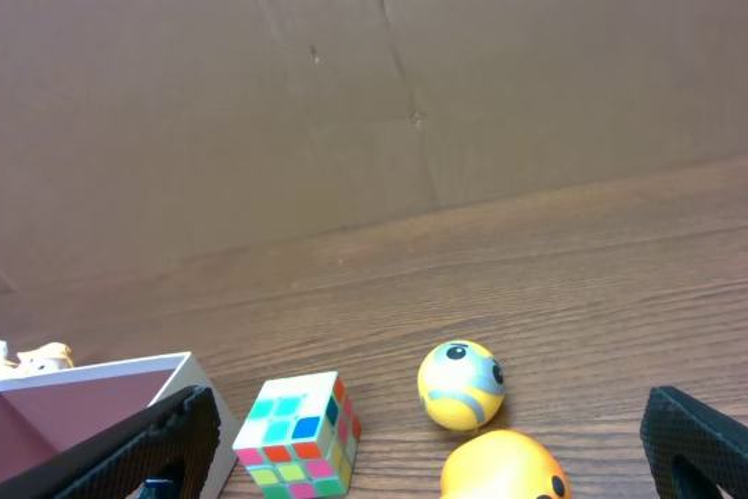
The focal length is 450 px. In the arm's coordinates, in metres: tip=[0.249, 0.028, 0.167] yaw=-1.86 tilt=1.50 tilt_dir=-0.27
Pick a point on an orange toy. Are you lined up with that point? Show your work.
Orange toy: pixel (500, 466)
Spot straight below the gripper: below the picture
Offset right in the picture ≈ 0.005 m
Offset up in the picture ≈ 0.069 m
Picture right, in the arm's axes = (cos(yaw), sin(yaw)) = (cos(-1.86), sin(-1.86)) = (-0.285, -0.958)
Picture up, in the arm's axes = (-sin(yaw), cos(yaw)) = (0.958, -0.285)
Move = offset right * picture right + offset up * picture up = 0.005 * (-0.285, -0.958) + 0.069 * (0.958, -0.285) = (0.065, -0.024) m
New position = tip + move = (0.249, 0.028) + (0.065, -0.024) = (0.314, 0.004) m
Length of the move = sqrt(0.065^2 + (-0.024)^2) = 0.069 m
Lined up (within 0.02 m)? 0.069 >= 0.02, so no
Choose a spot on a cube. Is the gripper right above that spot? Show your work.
Cube: pixel (297, 441)
Spot straight below the gripper: below the picture
Offset right in the picture ≈ -0.110 m
Offset up in the picture ≈ 0.108 m
Picture right, in the arm's axes = (cos(yaw), sin(yaw)) = (cos(-1.86), sin(-1.86)) = (-0.285, -0.958)
Picture up, in the arm's axes = (-sin(yaw), cos(yaw)) = (0.958, -0.285)
Move = offset right * picture right + offset up * picture up = -0.110 * (-0.285, -0.958) + 0.108 * (0.958, -0.285) = (0.135, 0.075) m
New position = tip + move = (0.249, 0.028) + (0.135, 0.075) = (0.384, 0.103) m
Length of the move = sqrt(0.135^2 + 0.075^2) = 0.154 m
Lined up (within 0.02 m)? 0.154 >= 0.02, so no
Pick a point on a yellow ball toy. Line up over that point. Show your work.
Yellow ball toy: pixel (460, 372)
Spot straight below the gripper: below the picture
Offset right in the picture ≈ -0.011 m
Offset up in the picture ≈ 0.142 m
Picture right, in the arm's axes = (cos(yaw), sin(yaw)) = (cos(-1.86), sin(-1.86)) = (-0.285, -0.958)
Picture up, in the arm's axes = (-sin(yaw), cos(yaw)) = (0.958, -0.285)
Move = offset right * picture right + offset up * picture up = -0.011 * (-0.285, -0.958) + 0.142 * (0.958, -0.285) = (0.139, -0.030) m
New position = tip + move = (0.249, 0.028) + (0.139, -0.030) = (0.388, -0.002) m
Length of the move = sqrt(0.139^2 + (-0.030)^2) = 0.142 m
Lined up before moving (within 0.02 m)? 0.142 >= 0.02, so no
